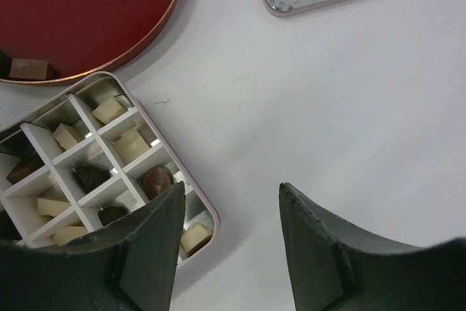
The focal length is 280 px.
I need to line up with the glossy red plate @ (x=85, y=35). How far sideways?

Around 0.164 metres to the left.

How much approach distance remains between the fingertips and the glossy red plate @ (x=85, y=35)?

The glossy red plate @ (x=85, y=35) is 0.218 metres ahead.

